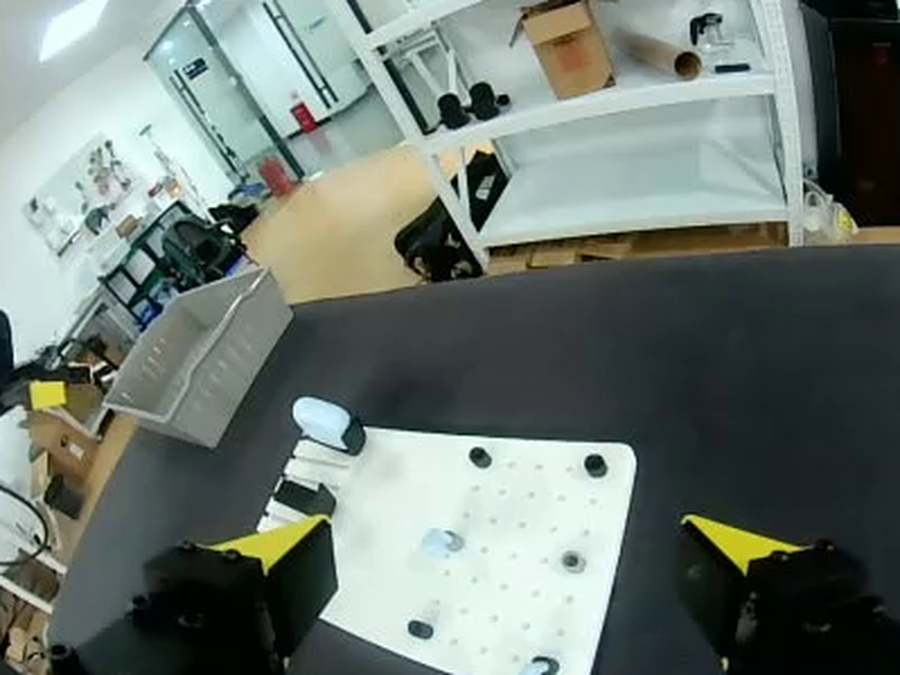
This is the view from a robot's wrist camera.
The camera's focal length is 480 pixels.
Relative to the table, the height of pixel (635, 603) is 0.0 cm.
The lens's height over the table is 26.2 cm.
